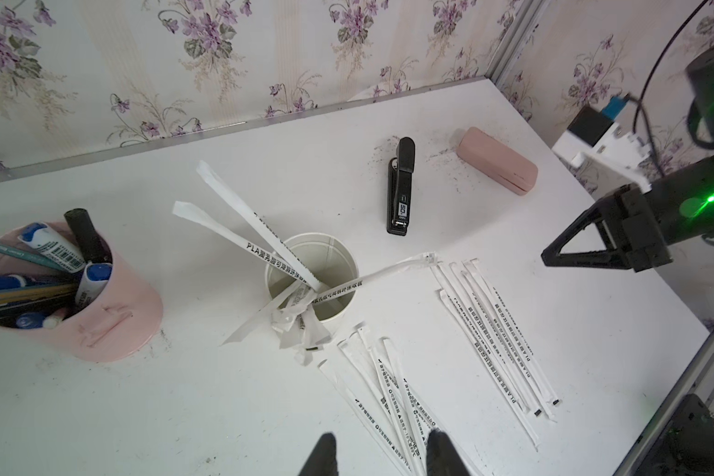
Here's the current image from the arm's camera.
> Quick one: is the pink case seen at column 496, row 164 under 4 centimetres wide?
no
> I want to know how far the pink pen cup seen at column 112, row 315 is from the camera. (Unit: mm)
The pink pen cup seen at column 112, row 315 sits about 275 millimetres away.
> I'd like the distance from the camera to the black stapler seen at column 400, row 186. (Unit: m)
Approximately 0.488 metres.
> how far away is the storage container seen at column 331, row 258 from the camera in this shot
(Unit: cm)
Around 35.7 centimetres.
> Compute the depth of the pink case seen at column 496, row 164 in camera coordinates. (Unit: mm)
It's 599 millimetres away.
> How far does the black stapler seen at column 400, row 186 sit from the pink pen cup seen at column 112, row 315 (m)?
Looks like 0.375 metres.
